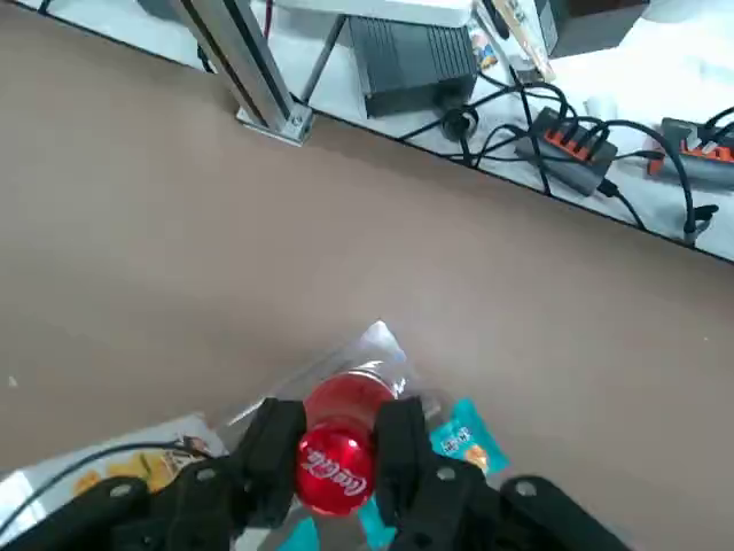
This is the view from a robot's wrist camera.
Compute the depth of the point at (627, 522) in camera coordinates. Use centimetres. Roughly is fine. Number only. 43
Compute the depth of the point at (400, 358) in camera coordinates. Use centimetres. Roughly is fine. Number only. 32
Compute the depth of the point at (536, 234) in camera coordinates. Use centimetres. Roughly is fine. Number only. 48
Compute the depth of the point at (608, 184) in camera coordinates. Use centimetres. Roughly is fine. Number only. 47
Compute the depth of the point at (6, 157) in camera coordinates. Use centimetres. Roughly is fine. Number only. 54
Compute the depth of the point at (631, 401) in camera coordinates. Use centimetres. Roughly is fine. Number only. 45
